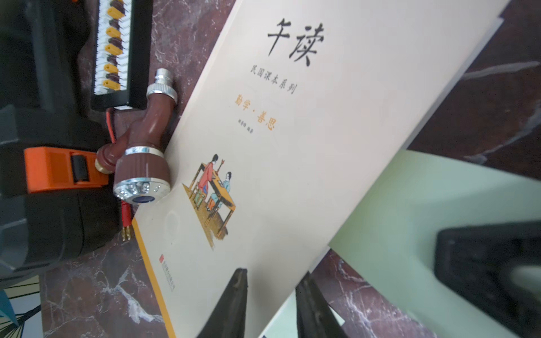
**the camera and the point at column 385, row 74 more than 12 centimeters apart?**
nope

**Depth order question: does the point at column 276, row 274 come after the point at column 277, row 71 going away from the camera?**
nope

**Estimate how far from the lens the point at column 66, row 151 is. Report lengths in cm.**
I'd say 17.6 centimeters.

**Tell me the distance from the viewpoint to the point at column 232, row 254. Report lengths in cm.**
It's 11.7 centimeters away.

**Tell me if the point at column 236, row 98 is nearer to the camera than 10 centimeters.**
nope

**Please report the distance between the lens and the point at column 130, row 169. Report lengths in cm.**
Roughly 15.0 centimeters.

